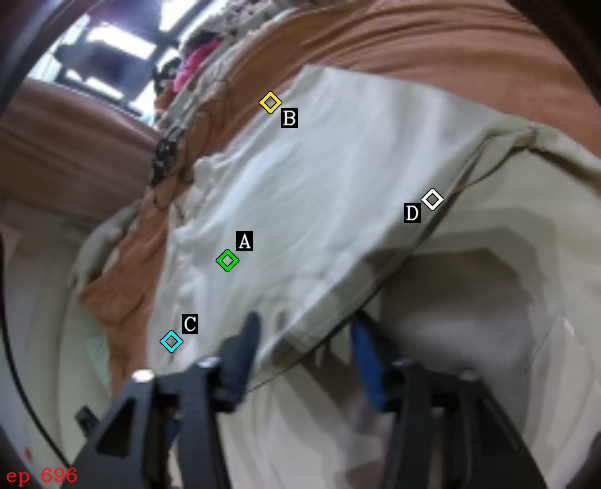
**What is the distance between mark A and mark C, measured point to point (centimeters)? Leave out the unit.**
21.6

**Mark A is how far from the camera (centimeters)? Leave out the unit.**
20.3

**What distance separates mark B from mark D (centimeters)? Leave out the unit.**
36.7

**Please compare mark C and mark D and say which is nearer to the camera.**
mark D

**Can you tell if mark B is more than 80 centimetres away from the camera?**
Nope.

